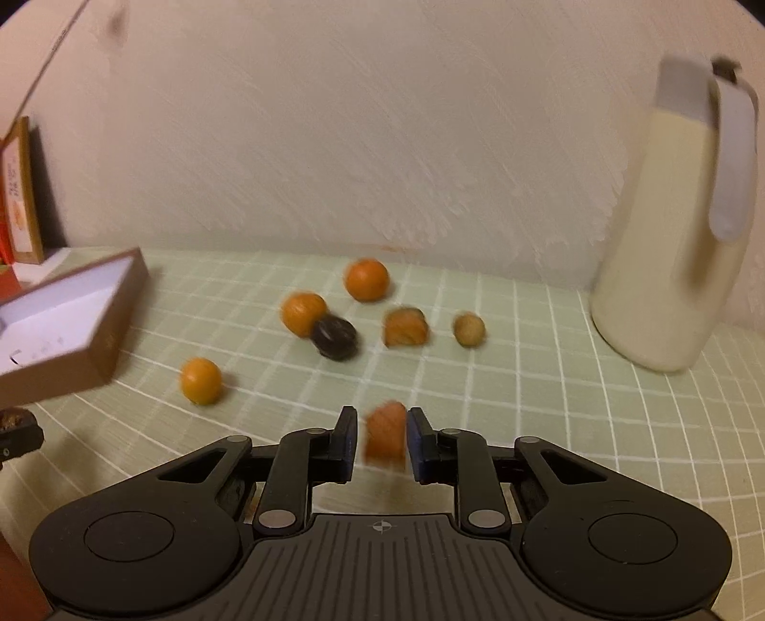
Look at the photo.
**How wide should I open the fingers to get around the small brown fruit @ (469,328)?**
27 mm

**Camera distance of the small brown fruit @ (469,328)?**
278 mm

